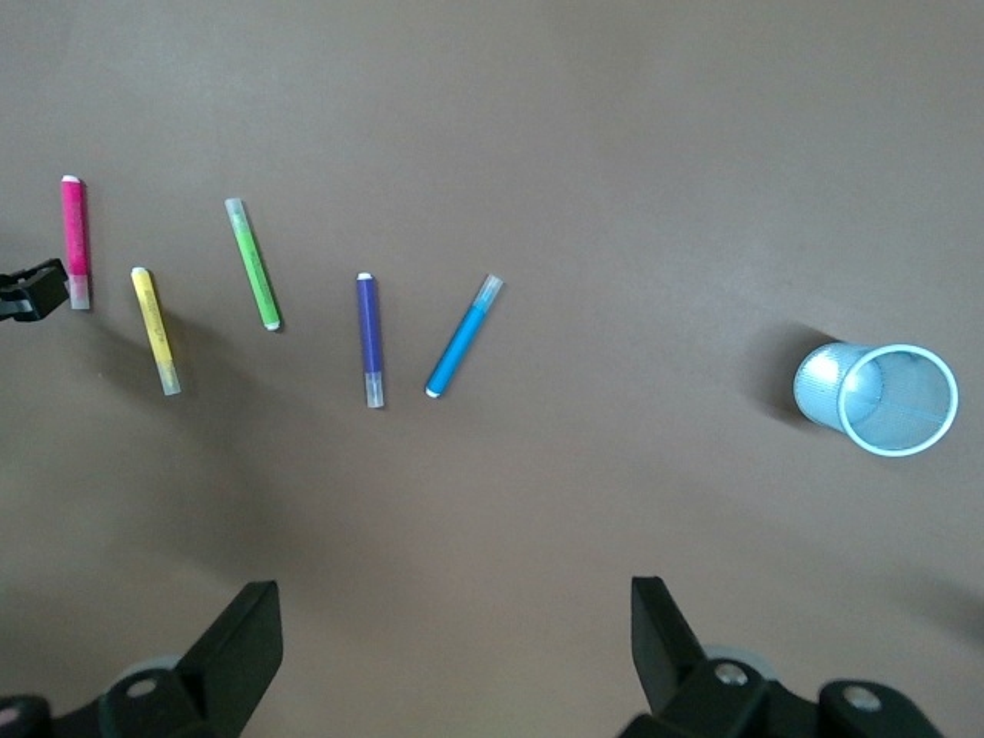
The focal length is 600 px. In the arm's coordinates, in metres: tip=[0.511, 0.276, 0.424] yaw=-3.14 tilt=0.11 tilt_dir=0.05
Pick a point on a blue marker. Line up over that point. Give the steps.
Blue marker: at (477, 314)
Where the gripper would land: (528, 379)
Gap right in the picture ≈ -0.048 m
Gap up in the picture ≈ 0.065 m
Picture right, in the arm's axes = (cos(yaw), sin(yaw)) = (cos(-3.14), sin(-3.14)) = (-1.000, -0.002)
Picture up, in the arm's axes = (-sin(yaw), cos(yaw)) = (0.002, -1.000)
Move = gap right × picture right + gap up × picture up = -0.048 × (-1.000, -0.002) + 0.065 × (0.002, -1.000) = (0.048, -0.065) m
Goal = tip + move = (0.511, 0.276) + (0.048, -0.065) = (0.559, 0.211) m
Distance to move = √(0.048² + (-0.065)²) = 0.081 m
Lined up before the move (within 0.02 m)? 0.081 ≥ 0.02, so no
